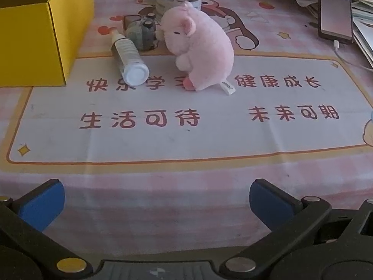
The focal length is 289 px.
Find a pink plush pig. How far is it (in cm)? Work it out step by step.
Pixel: (200, 53)
Edges: (175, 4), (219, 86)
Apparent size = √((219 - 175)² + (86 - 4)²) = 93 px
Actual size ≈ 11.6 cm
Depth = focal length × actual size / apparent size = 289 × 11.6 / 93 = 36.0 cm
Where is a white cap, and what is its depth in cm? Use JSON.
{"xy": [129, 59], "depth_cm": 35.9}
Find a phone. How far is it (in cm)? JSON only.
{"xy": [335, 7], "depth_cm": 47.6}
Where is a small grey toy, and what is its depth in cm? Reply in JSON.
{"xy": [144, 32], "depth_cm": 40.9}
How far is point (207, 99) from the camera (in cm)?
35.6
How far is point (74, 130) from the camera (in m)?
0.32
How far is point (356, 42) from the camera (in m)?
0.47
